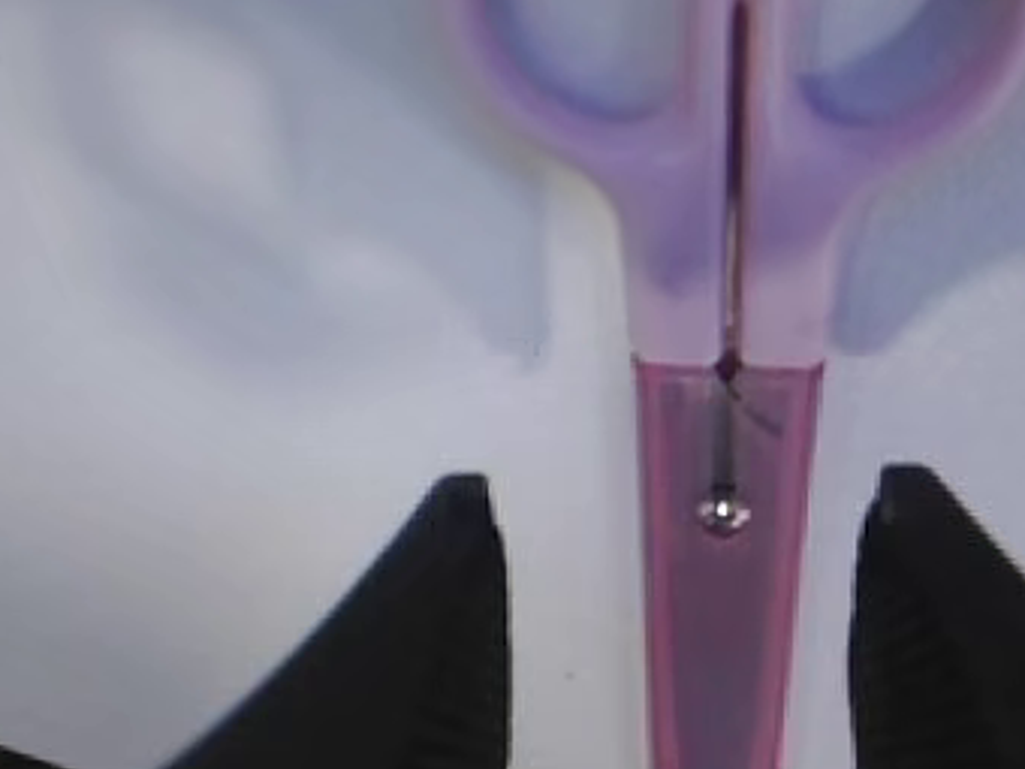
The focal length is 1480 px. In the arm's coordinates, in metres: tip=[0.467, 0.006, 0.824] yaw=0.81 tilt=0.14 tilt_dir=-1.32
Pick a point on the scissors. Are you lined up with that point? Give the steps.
Scissors: at (734, 185)
Where the gripper would land: (684, 329)
Error right in the picture ~ 0.004 m
Error up in the picture ~ 0.013 m
Picture right, in the arm's axes = (cos(yaw), sin(yaw)) = (cos(0.81), sin(0.81)) = (0.689, 0.724)
Picture up, in the arm's axes = (-sin(yaw), cos(yaw)) = (-0.724, 0.689)
Move = error right * picture right + error up * picture up = 0.004 * (0.689, 0.724) + 0.013 * (-0.724, 0.689) = (-0.007, 0.012) m
Goal = tip + move = (0.467, 0.006) + (-0.007, 0.012) = (0.460, 0.018) m
Length of the move = sqrt((-0.007)**2 + 0.012**2) = 0.014 m
Lined up (within 0.02 m)? 0.014 < 0.02, so yes
